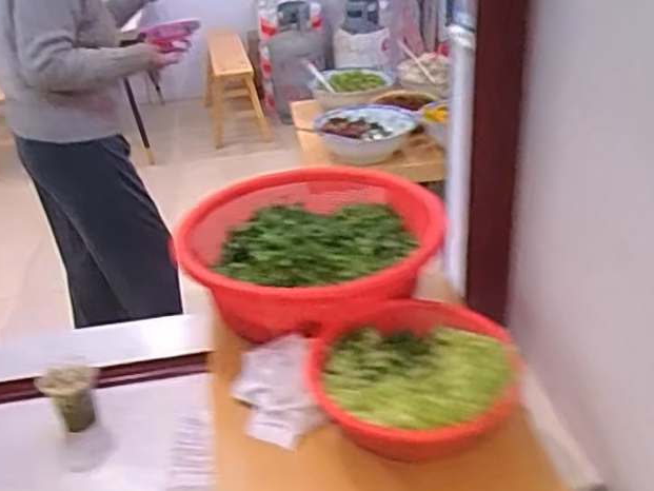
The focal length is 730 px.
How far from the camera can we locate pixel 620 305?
78.8 cm

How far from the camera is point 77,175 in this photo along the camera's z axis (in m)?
1.484

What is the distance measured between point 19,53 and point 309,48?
1.725 metres

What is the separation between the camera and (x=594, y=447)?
2.510 feet

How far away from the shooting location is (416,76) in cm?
188.1

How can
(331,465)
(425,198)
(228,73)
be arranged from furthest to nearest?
(228,73) → (425,198) → (331,465)

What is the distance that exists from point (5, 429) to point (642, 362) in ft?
2.202

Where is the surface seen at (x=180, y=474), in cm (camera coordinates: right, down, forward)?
(-14.5, 22.6, 72.2)

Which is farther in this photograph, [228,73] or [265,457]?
[228,73]

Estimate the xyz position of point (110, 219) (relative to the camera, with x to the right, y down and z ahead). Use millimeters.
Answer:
(-459, -55, 1540)

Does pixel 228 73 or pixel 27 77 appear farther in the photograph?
pixel 228 73

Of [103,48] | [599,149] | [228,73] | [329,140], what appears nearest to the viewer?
[599,149]

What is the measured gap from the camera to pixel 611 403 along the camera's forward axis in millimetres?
778

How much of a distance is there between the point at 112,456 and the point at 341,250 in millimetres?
357

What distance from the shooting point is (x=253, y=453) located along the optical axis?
2.338 feet

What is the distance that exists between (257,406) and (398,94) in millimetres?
1188

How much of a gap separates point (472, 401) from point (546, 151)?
1.070 ft

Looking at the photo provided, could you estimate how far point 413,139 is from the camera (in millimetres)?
1641

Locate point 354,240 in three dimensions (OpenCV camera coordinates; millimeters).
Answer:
(34, -6, 915)

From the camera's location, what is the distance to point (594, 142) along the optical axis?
2.599ft

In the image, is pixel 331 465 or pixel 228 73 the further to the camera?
pixel 228 73

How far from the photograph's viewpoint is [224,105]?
287.8 centimetres

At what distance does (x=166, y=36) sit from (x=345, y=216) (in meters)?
0.638
